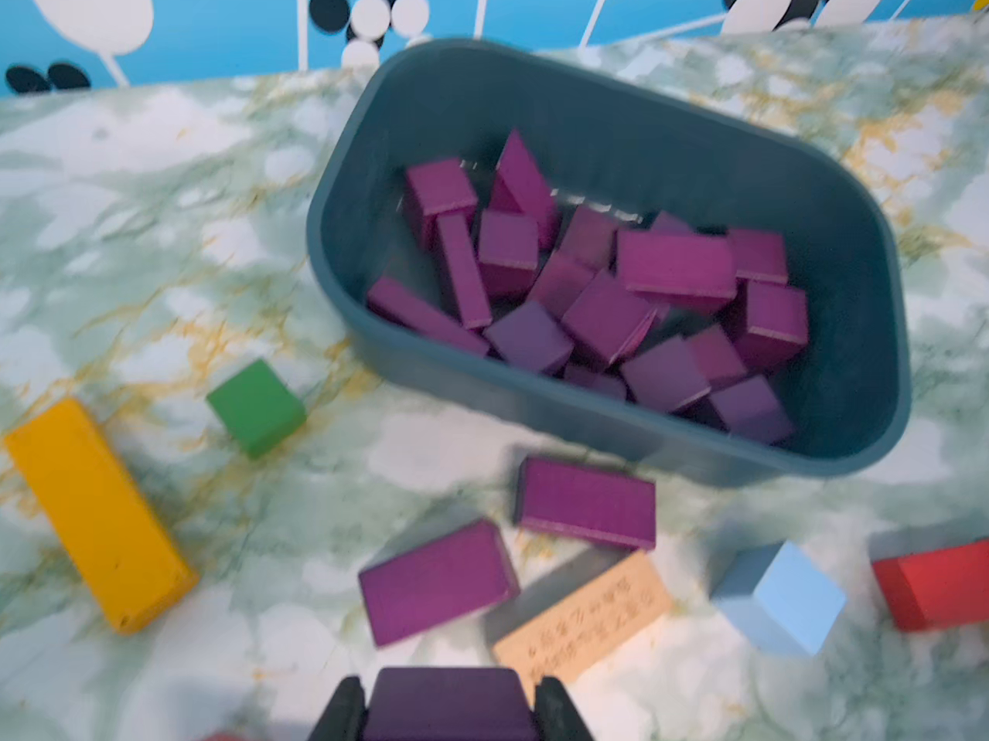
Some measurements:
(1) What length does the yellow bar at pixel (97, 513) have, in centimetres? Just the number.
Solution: 9.1
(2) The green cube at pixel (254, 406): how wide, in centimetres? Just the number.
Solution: 3.0
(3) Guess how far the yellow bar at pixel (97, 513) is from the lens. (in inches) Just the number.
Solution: 7.9
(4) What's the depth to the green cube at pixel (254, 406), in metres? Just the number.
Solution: 0.223
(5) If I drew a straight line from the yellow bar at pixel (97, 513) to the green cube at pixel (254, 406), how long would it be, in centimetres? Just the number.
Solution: 6.9
